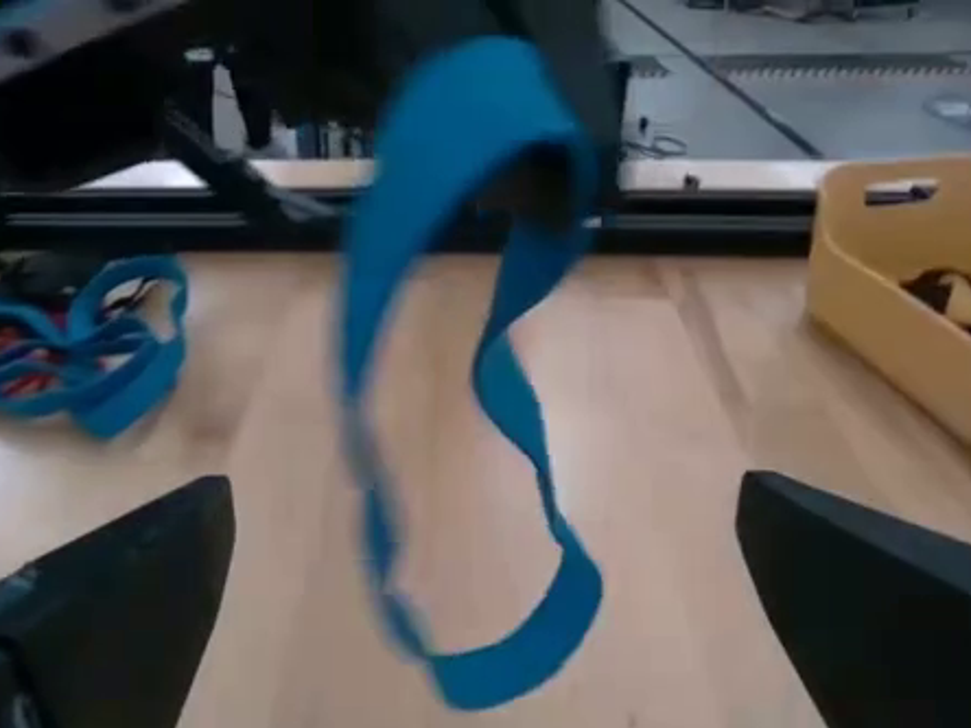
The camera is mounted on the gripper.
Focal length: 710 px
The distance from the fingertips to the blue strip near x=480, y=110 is 0.058 meters.
